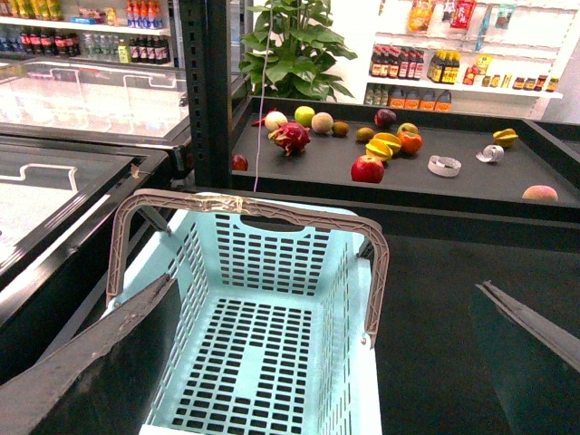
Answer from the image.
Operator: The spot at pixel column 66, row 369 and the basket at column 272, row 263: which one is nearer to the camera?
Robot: the spot at pixel column 66, row 369
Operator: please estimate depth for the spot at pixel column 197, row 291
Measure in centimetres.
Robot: 61.5 centimetres
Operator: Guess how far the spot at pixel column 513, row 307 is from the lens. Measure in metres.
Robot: 0.086 metres
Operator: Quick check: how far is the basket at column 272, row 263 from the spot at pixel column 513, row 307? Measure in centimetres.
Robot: 58.2 centimetres
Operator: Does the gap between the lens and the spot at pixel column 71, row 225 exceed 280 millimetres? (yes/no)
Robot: yes
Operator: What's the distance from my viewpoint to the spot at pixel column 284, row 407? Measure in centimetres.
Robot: 51.9 centimetres
